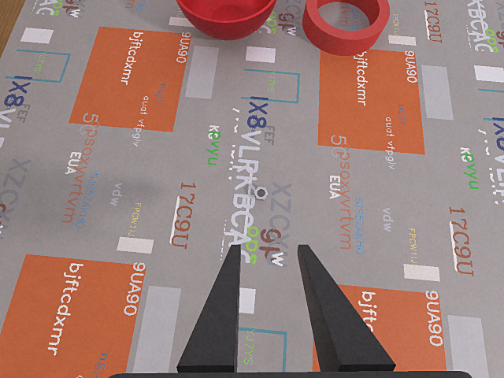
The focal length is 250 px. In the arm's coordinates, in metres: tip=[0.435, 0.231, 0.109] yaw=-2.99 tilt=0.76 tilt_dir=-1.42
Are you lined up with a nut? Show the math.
Nut: pixel (263, 190)
Spot straight below the gripper: (263, 250)
Offset right in the picture ≈ 0.001 m
Offset up in the picture ≈ 0.062 m
Picture right, in the arm's axes = (cos(yaw), sin(yaw)) = (cos(-2.99), sin(-2.99)) = (-0.989, -0.151)
Picture up, in the arm's axes = (-sin(yaw), cos(yaw)) = (0.151, -0.989)
Move = offset right × picture right + offset up × picture up = 0.001 × (-0.989, -0.151) + 0.062 × (0.151, -0.989) = (0.008, -0.061) m
Target = tip + move = (0.435, 0.231) + (0.008, -0.061) = (0.443, 0.170) m
Length of the move = √(0.008² + (-0.061)²) = 0.062 m
Lined up (within 0.02 m)? 0.062 ≥ 0.02, so no
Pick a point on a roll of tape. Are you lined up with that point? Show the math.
Roll of tape: pixel (342, 38)
Spot straight below the gripper: (263, 250)
Offset right in the picture ≈ 0.095 m
Offset up in the picture ≈ 0.237 m
Picture right, in the arm's axes = (cos(yaw), sin(yaw)) = (cos(-2.99), sin(-2.99)) = (-0.989, -0.151)
Picture up, in the arm's axes = (-sin(yaw), cos(yaw)) = (0.151, -0.989)
Move = offset right × picture right + offset up × picture up = 0.095 × (-0.989, -0.151) + 0.237 × (0.151, -0.989) = (-0.058, -0.249) m
Target = tip + move = (0.435, 0.231) + (-0.058, -0.249) = (0.377, -0.018) m
Length of the move = √((-0.058)² + (-0.249)²) = 0.256 m
Lined up (within 0.02 m)? 0.256 ≥ 0.02, so no
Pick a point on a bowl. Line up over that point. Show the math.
Bowl: pixel (227, 13)
Spot straight below the gripper: (263, 250)
Offset right in the picture ≈ -0.043 m
Offset up in the picture ≈ 0.298 m
Picture right, in the arm's axes = (cos(yaw), sin(yaw)) = (cos(-2.99), sin(-2.99)) = (-0.989, -0.151)
Picture up, in the arm's axes = (-sin(yaw), cos(yaw)) = (0.151, -0.989)
Move = offset right × picture right + offset up × picture up = -0.043 × (-0.989, -0.151) + 0.298 × (0.151, -0.989) = (0.088, -0.288) m
Target = tip + move = (0.435, 0.231) + (0.088, -0.288) = (0.523, -0.057) m
Length of the move = √(0.088² + (-0.288)²) = 0.301 m
Lined up already (within 0.02 m)? 0.301 ≥ 0.02, so no
